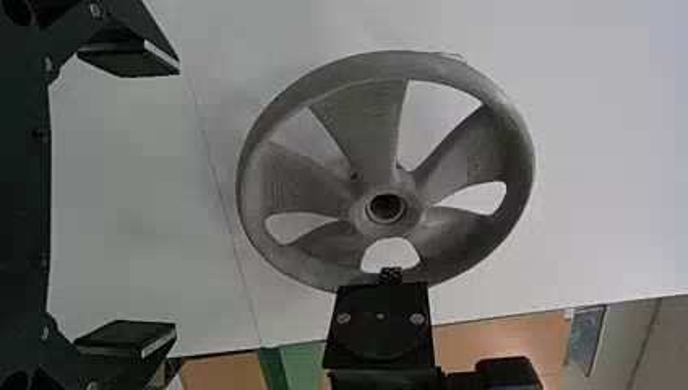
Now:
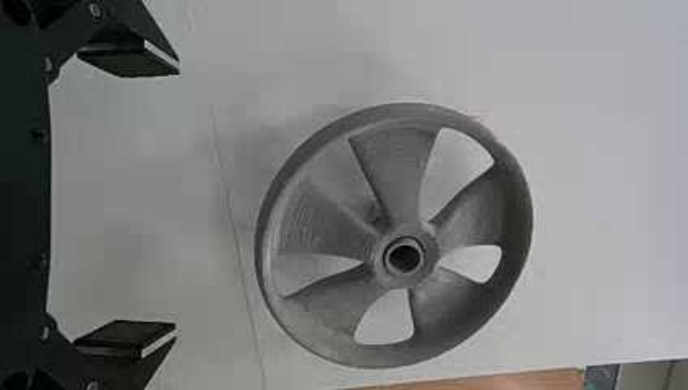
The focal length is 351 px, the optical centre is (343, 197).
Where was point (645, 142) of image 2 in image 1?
[632, 78]
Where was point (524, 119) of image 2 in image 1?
[509, 57]
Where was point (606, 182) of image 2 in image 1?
[592, 122]
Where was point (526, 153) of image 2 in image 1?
[511, 94]
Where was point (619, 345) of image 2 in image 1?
[601, 285]
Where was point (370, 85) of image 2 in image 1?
[348, 25]
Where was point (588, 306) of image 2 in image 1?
[572, 248]
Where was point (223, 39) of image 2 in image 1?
out of view
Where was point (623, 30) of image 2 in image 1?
out of view
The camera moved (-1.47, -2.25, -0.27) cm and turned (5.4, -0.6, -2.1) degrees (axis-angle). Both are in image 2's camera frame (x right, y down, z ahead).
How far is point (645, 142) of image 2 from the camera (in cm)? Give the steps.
In image 1: (632, 78)
Lens distortion: small
With the camera's turn undone = (632, 78) rotated by (-5.4, 0.6, 2.1) degrees = (634, 123)
Disparity in y = 123 − 142 = -19 px
Pixels from centre = 123 − 197 = -74 px
Depth = (focal length × move down − pixels from centre × move ahead) ÷ disparity = (351 × (-2.25) − (-74) × (-0.27)) ÷ (-19) = (-789.75 − 19.98) ÷ (-19) = -809.73 ÷ (-19) = 42.6 cm
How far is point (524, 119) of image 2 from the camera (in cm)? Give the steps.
In image 1: (509, 57)
Lens distortion: small
With the camera's turn undone = (509, 57) rotated by (-5.4, 0.6, 2.1) degrees = (513, 99)
Disparity in y = 99 − 119 = -20 px
Pixels from centre = 99 − 197 = -98 px
Depth = (focal length × move down − pixels from centre × move ahead) ÷ disparity = (351 × (-2.25) − (-98) × (-0.27)) ÷ (-20) = (-789.75 − 26.46) ÷ (-20) = -816.21 ÷ (-20) = 40.8 cm
